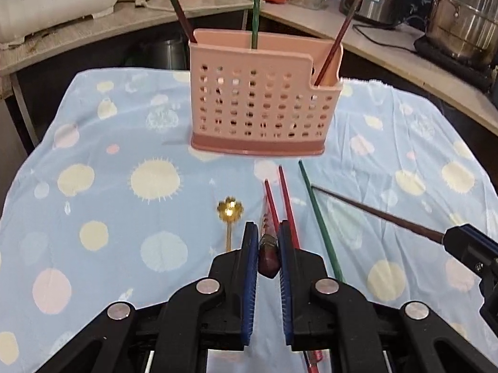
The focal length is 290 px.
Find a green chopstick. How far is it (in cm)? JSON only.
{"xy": [320, 220], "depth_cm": 32.3}
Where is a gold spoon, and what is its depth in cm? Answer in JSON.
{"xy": [229, 216], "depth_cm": 30.9}
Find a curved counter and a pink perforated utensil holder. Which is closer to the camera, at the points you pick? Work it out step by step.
Curved counter: at (409, 59), depth ~ 75.8 cm
Pink perforated utensil holder: at (264, 99), depth ~ 34.1 cm
Compare the depths: 34.1 < 75.8
Closer to the camera: pink perforated utensil holder
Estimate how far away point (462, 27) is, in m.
0.663
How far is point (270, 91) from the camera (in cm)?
33.4
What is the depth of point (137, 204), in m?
0.304
